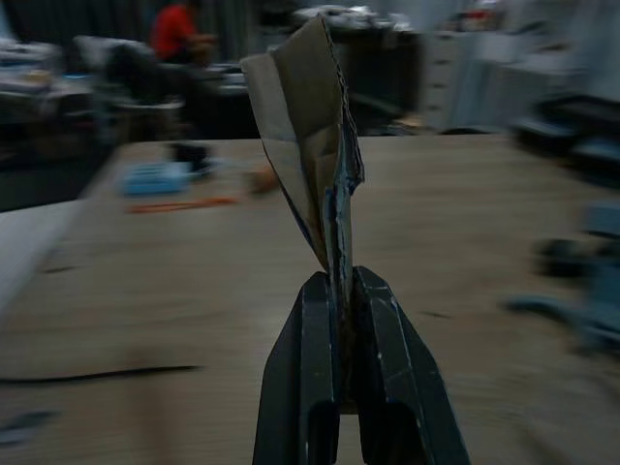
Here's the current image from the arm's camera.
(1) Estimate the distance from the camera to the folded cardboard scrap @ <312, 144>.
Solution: ~122 millimetres
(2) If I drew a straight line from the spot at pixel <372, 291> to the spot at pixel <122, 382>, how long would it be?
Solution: ~237 millimetres
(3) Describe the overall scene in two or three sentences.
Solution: A dark two-fingered gripper holds a creased brown piece of cardboard above a wooden table. Blurry items, including a light blue object and an orange one, lie on the table. Behind it is a dim, cluttered room with a person in red.
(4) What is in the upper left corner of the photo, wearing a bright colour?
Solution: It is a person in a red top, blurred in the background.
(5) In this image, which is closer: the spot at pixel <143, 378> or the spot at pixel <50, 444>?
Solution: the spot at pixel <50, 444>
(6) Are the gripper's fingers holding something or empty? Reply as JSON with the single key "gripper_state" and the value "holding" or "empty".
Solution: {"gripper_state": "holding"}
